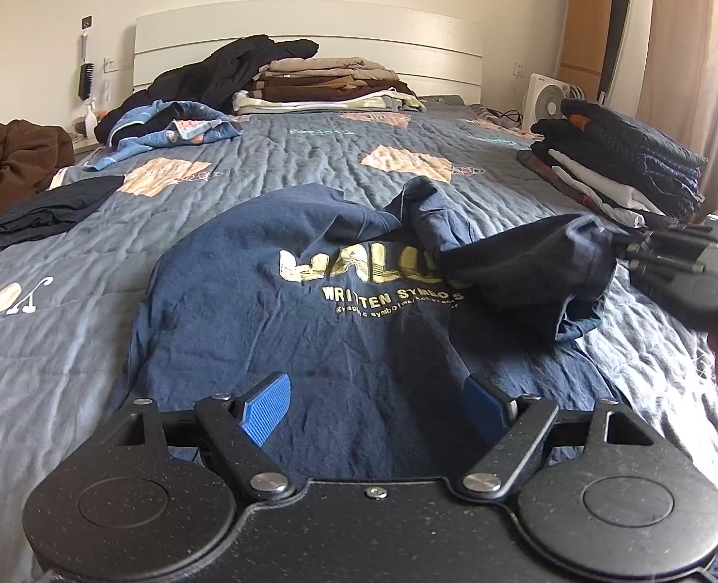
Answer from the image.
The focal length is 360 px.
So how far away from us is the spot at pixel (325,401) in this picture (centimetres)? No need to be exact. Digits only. 25
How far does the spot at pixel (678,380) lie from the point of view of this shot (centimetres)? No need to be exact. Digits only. 27
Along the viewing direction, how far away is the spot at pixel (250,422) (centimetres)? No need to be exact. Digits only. 10
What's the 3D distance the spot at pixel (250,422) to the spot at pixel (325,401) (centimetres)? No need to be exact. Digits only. 15
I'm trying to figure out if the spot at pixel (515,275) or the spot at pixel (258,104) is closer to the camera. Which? spot at pixel (515,275)
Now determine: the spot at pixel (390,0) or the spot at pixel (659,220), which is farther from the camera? spot at pixel (390,0)
